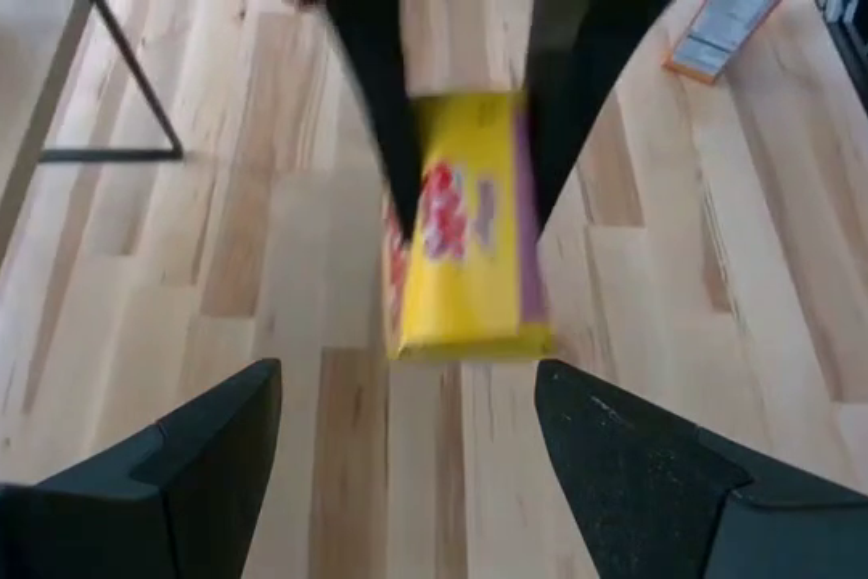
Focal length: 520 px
end effector approach distance the box @ (470, 225):
0.029 metres
end effector lateral offset to the box @ (470, 225):
0.015 metres to the right
